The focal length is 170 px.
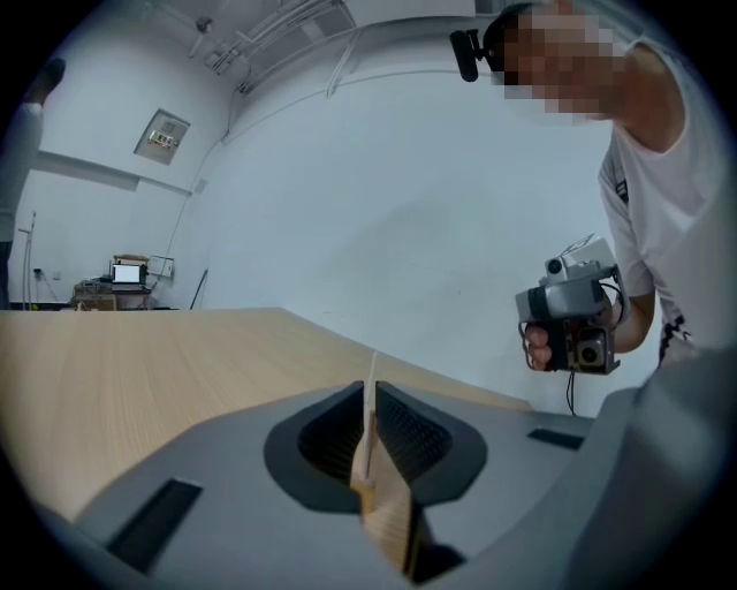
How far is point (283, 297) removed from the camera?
73.4cm

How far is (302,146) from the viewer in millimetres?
737

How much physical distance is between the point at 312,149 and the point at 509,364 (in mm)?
1221

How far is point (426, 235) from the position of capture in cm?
51.4

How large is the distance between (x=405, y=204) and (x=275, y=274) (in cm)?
63.8

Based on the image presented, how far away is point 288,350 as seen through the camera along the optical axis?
15.66 inches

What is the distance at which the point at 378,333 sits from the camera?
56.9cm

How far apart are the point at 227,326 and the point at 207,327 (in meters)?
0.055

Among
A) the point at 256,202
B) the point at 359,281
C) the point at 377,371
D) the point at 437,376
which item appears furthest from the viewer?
the point at 256,202

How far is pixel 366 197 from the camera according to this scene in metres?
0.591

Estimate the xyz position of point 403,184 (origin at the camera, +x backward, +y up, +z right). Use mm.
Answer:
(-541, 391, 122)

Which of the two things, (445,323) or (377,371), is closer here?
(377,371)

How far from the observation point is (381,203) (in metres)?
0.569

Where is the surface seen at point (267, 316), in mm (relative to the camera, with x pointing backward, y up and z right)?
(-586, -72, -371)

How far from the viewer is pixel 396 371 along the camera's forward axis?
0.449m

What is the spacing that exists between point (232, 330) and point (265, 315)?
0.628ft

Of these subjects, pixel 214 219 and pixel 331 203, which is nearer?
pixel 331 203
